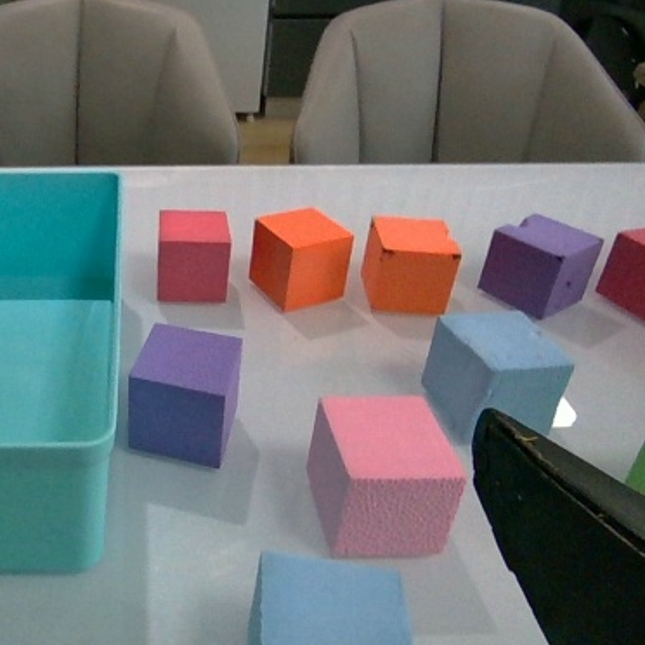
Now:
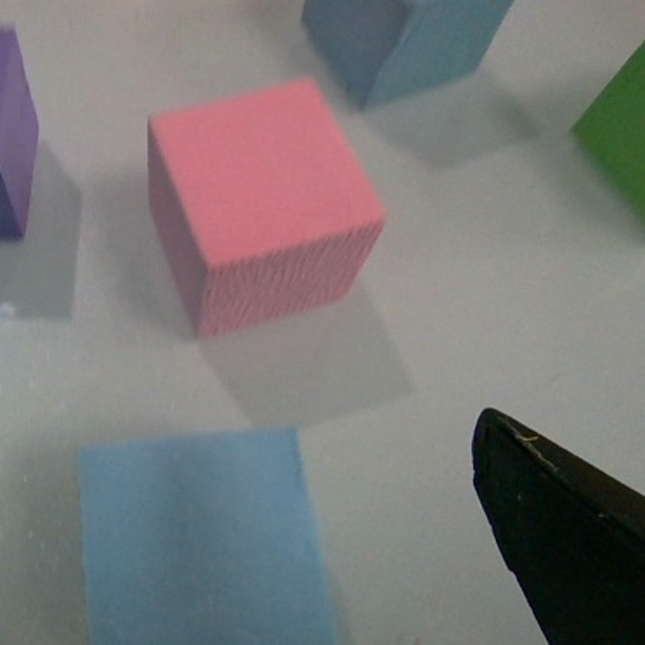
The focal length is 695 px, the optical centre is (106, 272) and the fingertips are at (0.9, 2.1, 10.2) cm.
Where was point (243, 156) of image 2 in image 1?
[377, 428]
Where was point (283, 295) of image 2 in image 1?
[397, 528]
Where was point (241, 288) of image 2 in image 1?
[369, 507]
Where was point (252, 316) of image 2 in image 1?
[374, 541]
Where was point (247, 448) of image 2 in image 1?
[369, 579]
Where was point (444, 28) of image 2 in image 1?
[518, 394]
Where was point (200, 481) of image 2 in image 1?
[338, 587]
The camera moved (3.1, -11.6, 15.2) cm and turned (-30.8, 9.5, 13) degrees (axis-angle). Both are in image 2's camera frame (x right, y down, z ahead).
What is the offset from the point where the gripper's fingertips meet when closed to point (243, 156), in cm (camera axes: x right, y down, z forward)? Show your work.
Match in image 1: (377, 428)
Lens distortion: small
Corrected for the turn = (377, 428) rotated by (30.8, -9.5, -13) degrees = (244, -5)
Parallax in y = -5 − 156 = -161 px
Pixels from centre = -5 − 272 = -277 px
Depth = (focal length × move down − pixels from centre × move ahead) ÷ parallax = (695 × (-11.6) − (-277) × 15.2) ÷ (-161) = (-8062 − (-4210.4)) ÷ (-161) = -3851.6 ÷ (-161) = 23.9 cm
Right of the camera = (x − centre x) × depth ÷ focal length = (243 − 106) × 23.9 ÷ 695 = 4.7 cm
Down from the camera = (y − centre y) × depth ÷ focal length = (156 − 272) × 23.9 ÷ 695 = -4.0 cm
From the fingertips = (right, down, depth) − fingertips = (4.7, -4.0, 23.9) − (0.9, 2.1, 10.2) = (3.8, -6.1, 13.7) cm
Would the fingertips close on that exact spot? no
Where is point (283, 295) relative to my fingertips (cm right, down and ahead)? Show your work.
Match in image 1: (397, 528)
Lens distortion: small
Corrected for the turn = (397, 528) rotated by (30.8, -9.5, -13) degrees = (267, 87)
Parallax in y = 87 − 295 = -208 px
Pixels from centre = 87 − 272 = -185 px
Depth = (focal length × move down − pixels from centre × move ahead) ÷ parallax = (695 × (-11.6) − (-185) × 15.2) ÷ (-208) = (-8062 − (-2812)) ÷ (-208) = -5250 ÷ (-208) = 25.2 cm
Right of the camera = (x − centre x) × depth ÷ focal length = (283 − 106) × 25.2 ÷ 695 = 6.4 cm
Down from the camera = (y − centre y) × depth ÷ focal length = (295 − 272) × 25.2 ÷ 695 = 0.8 cm
From the fingertips = (right, down, depth) − fingertips = (6.4, 0.8, 25.2) − (0.9, 2.1, 10.2) = (5.5, -1.3, 15.0) cm
Would the fingertips close on that exact spot? no
